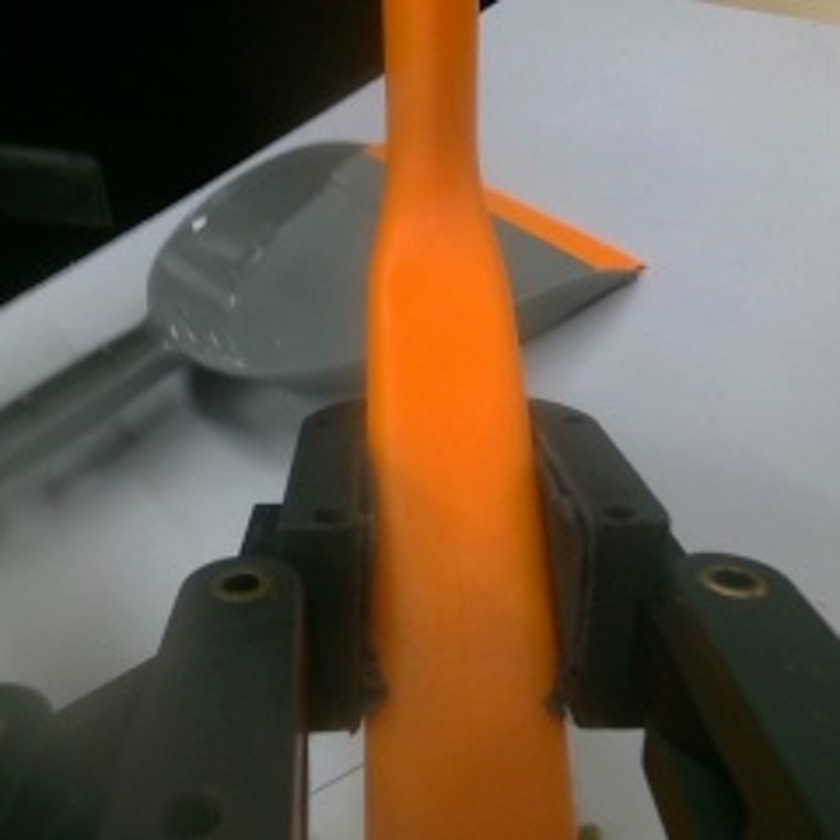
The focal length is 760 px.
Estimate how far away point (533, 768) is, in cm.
7.6
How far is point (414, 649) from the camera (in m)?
0.079
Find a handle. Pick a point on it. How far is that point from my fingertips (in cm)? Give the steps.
Where the fingertips would meet: pixel (436, 462), depth ≈ 11.2 cm
Handle: pixel (75, 397), depth ≈ 26.5 cm
Forward = object depth - fingertip depth = 26.5 - 11.2 = 15.3 cm
Right of the fingertips ≈ -11.4 cm
Down from the fingertips ≈ -1.4 cm
Distance = √(forward² + right² + down²) = √(15.3² + (-11.4)² + (-1.4)²) = 19.1 cm
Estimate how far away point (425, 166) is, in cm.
9.1
